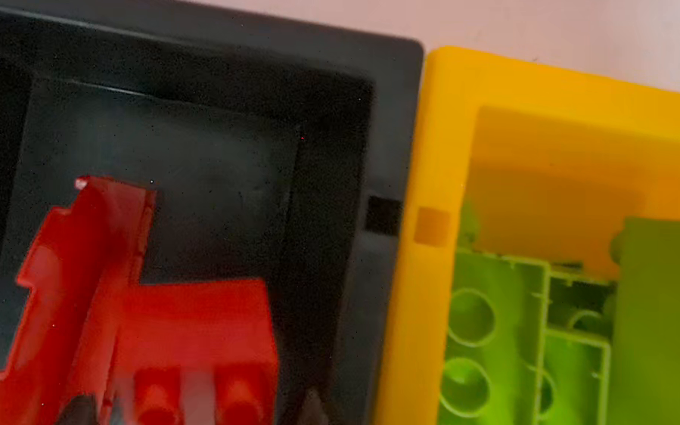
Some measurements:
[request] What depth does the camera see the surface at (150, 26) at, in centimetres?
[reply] About 9.8 cm
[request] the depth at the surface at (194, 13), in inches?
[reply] About 4.0 in
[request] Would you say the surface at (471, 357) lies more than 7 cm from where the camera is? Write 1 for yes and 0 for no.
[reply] 1
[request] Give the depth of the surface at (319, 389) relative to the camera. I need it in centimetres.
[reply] About 12.2 cm
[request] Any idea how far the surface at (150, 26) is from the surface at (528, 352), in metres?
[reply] About 0.116 m
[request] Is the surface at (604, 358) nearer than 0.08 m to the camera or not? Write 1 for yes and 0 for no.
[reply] 0
